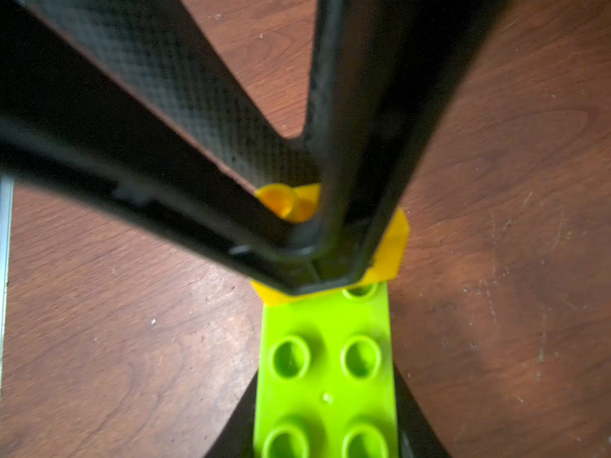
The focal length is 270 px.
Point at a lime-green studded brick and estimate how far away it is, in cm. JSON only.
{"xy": [325, 403], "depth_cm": 6.3}
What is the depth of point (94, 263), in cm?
15.4
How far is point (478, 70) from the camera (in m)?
0.157
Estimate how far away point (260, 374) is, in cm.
6.6
